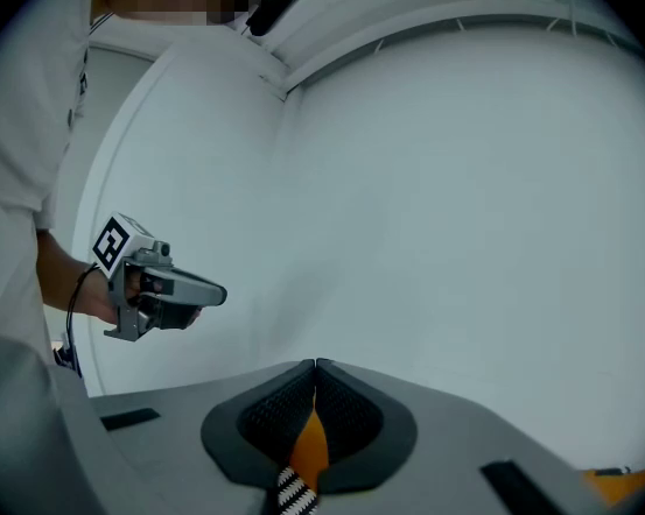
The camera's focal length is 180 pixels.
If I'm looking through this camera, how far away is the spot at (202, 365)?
Somewhere near 85.3 cm.
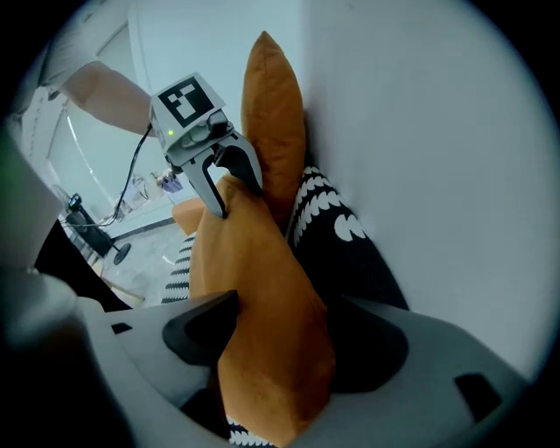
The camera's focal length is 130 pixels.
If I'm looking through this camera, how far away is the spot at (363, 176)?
Somewhere near 15.1 cm.
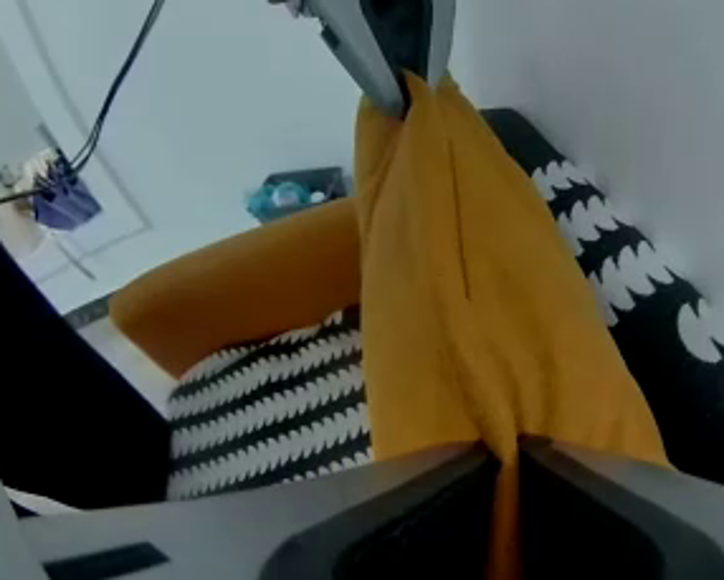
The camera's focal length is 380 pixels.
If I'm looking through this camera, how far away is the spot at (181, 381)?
Somewhere near 71.6 cm.
